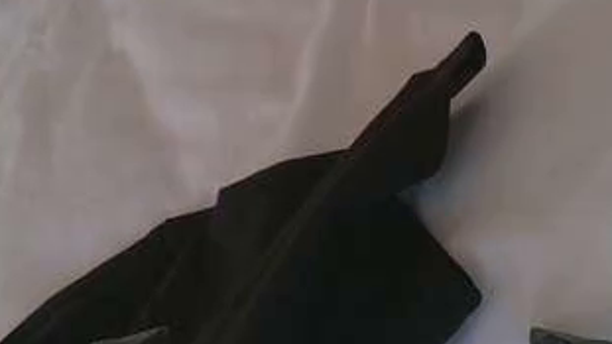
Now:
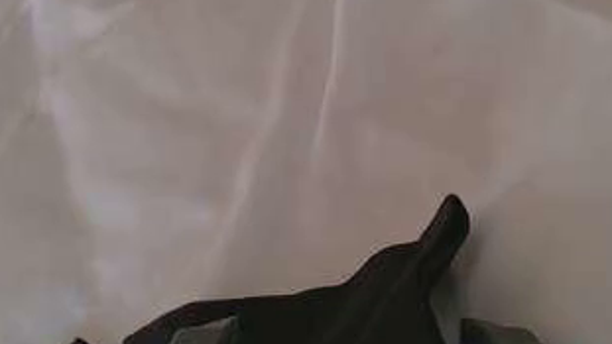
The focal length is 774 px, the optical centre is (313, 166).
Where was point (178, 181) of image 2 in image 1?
[246, 84]
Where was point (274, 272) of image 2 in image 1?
[339, 138]
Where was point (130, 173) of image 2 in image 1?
[203, 85]
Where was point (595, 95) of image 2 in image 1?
out of view
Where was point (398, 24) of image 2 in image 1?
out of view
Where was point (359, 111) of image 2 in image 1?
out of view
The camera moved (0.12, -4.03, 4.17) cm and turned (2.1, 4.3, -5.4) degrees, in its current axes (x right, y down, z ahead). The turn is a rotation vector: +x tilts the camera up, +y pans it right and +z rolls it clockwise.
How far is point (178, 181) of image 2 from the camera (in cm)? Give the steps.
In image 1: (246, 84)
Lens distortion: small
With the camera's turn undone = (246, 84) rotated by (-2.1, -4.3, 5.4) degrees = (194, 103)
Parallax in y = 103 - 181 = -78 px
Pixels from centre = 103 - 166 = -63 px
Depth = (focal length * move down - pixels from centre * move ahead) / parallax = (774 * (-4.03) - (-63) * 4.17) / (-78) = (-3119.22 - (-262.71)) / (-78) = -2856.51 / (-78) = 36.6 cm
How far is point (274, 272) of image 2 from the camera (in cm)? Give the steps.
In image 1: (339, 138)
Lens distortion: small
With the camera's turn undone = (339, 138) rotated by (-2.1, -4.3, 5.4) degrees = (282, 166)
Parallax in y = 166 - 272 = -106 px
Pixels from centre = 166 - 166 = 0 px
Depth = (focal length * move down - pixels from centre * move ahead) / parallax = (774 * (-4.03) - 0 * 4.17) / (-106) = (-3119.22 - 0) / (-106) = -3119.22 / (-106) = 29.4 cm
